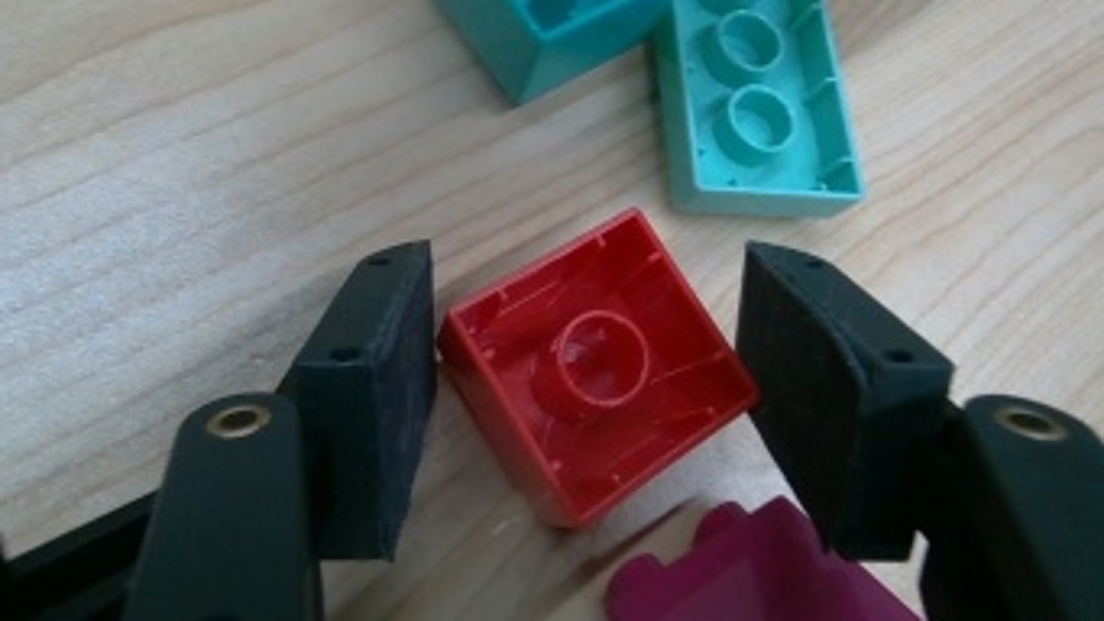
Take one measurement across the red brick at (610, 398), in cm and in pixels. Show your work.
Physical size ≈ 2.9 cm
Endpoints: (526, 271), (660, 473)
Size in pixels = sqrt((660 - 526)^2 + (473 - 271)^2) = 242 px
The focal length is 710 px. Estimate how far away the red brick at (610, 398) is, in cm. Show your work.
Distance from the camera = focal length * physical size / size in pixels = 710 * 2.9 / 242 = 8.5 cm
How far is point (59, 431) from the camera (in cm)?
9.6
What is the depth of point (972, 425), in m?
0.064
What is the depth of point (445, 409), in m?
0.104
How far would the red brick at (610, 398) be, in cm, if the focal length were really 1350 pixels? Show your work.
Distance from the camera = focal length * physical size / size in pixels = 1350 * 2.9 / 242 = 16.2 cm
